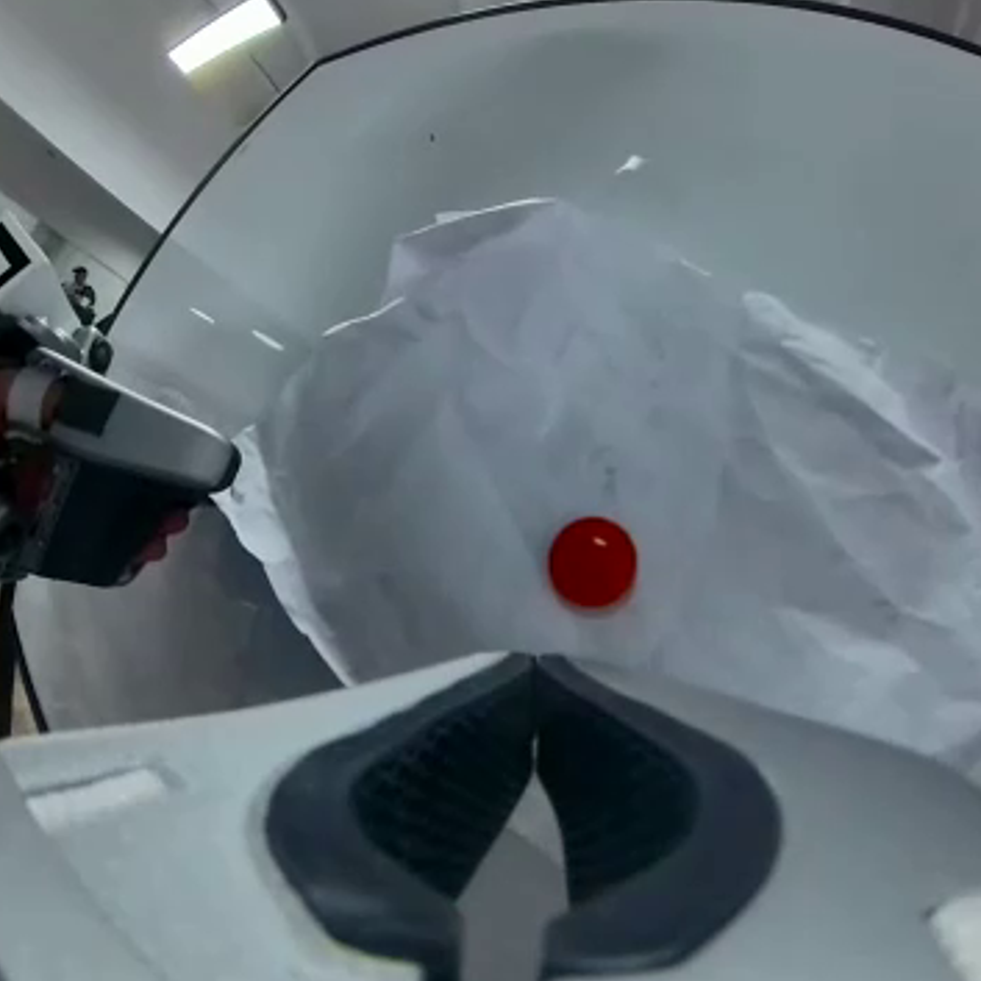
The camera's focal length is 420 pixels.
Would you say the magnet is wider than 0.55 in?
Yes
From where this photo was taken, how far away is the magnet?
Approx. 5.4 in
